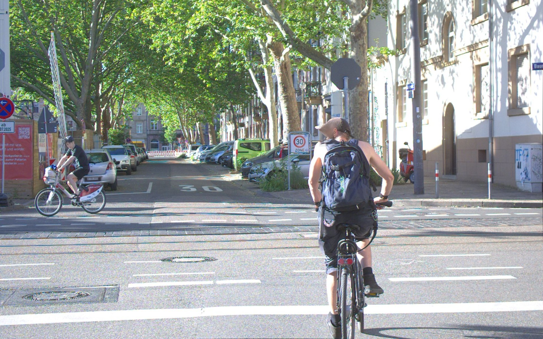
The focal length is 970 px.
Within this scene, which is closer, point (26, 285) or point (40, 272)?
point (26, 285)

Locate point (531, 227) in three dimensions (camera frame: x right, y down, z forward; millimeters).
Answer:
(4998, 1168, 18523)

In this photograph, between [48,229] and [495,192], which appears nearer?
[48,229]

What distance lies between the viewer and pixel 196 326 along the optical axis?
332 inches

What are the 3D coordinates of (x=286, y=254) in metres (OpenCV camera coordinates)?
(0.25, 1.29, 14.19)

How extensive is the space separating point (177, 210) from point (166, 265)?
37.9 ft

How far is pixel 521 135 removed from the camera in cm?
2936

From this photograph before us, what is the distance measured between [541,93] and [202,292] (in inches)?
766

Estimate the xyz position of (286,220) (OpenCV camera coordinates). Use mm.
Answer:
(360, 1180, 21164)

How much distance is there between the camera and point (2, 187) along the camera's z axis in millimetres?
30402

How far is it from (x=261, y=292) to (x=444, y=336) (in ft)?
9.45

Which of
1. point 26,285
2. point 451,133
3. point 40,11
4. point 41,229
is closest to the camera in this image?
point 26,285

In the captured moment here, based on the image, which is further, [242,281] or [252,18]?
[252,18]

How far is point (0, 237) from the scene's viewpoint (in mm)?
17779

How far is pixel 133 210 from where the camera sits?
24721 mm

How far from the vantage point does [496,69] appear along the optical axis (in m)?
32.1

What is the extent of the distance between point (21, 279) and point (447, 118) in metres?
27.4

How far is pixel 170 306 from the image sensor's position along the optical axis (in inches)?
377

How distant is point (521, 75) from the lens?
29.4 metres

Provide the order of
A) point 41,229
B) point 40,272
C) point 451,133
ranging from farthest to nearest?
point 451,133, point 41,229, point 40,272

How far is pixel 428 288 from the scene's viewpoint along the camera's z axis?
1079cm

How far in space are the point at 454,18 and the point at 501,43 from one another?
5511 mm

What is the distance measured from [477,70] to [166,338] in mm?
27115
